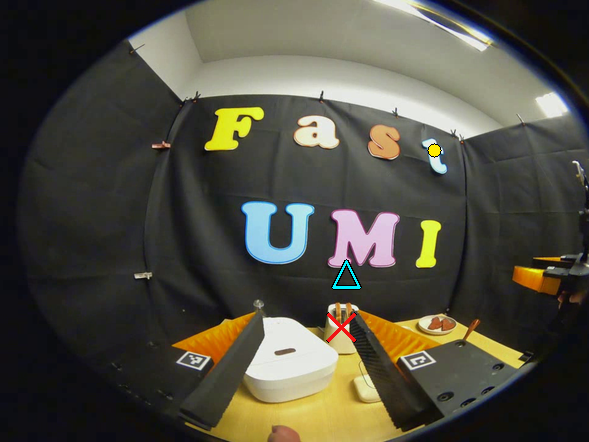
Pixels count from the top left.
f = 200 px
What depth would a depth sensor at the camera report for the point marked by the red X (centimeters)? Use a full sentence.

In camera coordinates, the point marked by the red X has a depth of 54.9 cm.

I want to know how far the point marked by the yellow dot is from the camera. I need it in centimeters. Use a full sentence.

The point marked by the yellow dot appears at a camera distance of 94.6 cm.

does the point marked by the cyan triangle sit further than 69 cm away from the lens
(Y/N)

Y

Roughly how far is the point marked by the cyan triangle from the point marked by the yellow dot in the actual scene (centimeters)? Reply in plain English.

Straight-line distance, the point marked by the cyan triangle to the point marked by the yellow dot: 103.8 cm.

